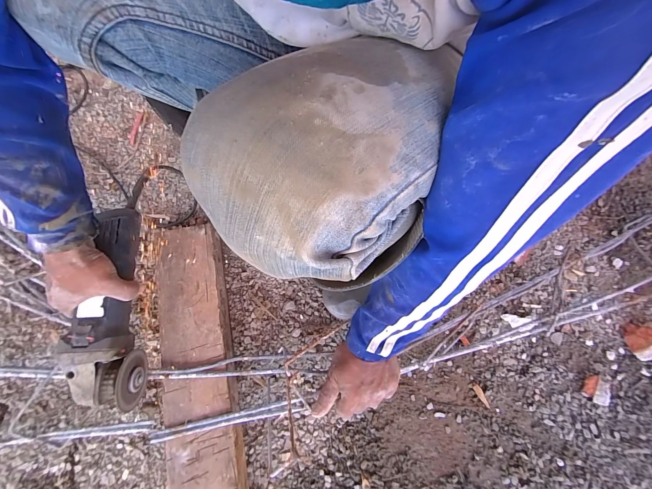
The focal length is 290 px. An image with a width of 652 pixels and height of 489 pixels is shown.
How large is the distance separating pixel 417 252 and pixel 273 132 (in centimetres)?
17.5

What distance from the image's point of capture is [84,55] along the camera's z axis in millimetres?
235

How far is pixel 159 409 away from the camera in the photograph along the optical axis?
1.538 ft

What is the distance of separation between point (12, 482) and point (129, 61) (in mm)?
619

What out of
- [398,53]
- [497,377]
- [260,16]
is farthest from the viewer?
[497,377]

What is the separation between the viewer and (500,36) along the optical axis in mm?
127

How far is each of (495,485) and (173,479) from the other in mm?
476

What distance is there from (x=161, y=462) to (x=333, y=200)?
53.5 cm

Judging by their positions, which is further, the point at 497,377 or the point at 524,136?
the point at 497,377

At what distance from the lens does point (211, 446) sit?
0.409 m

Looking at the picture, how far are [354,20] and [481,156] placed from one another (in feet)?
0.416

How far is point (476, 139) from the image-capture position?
0.168m

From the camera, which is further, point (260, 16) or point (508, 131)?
point (260, 16)

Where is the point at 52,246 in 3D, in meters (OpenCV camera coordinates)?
(-0.313, 0.002, 0.332)

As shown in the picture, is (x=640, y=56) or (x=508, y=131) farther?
(x=508, y=131)

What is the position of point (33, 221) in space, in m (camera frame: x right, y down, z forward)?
(-0.314, -0.025, 0.311)

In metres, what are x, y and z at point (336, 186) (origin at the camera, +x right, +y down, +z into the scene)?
(0.005, -0.029, 0.145)

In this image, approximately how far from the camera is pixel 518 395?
0.486 m

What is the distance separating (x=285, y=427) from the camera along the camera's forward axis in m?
0.463

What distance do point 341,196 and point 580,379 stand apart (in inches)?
23.89

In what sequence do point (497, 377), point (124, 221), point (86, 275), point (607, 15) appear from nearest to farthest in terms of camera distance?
point (607, 15) → point (86, 275) → point (124, 221) → point (497, 377)

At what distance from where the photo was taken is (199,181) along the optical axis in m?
0.153

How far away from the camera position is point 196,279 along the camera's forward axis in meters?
0.475
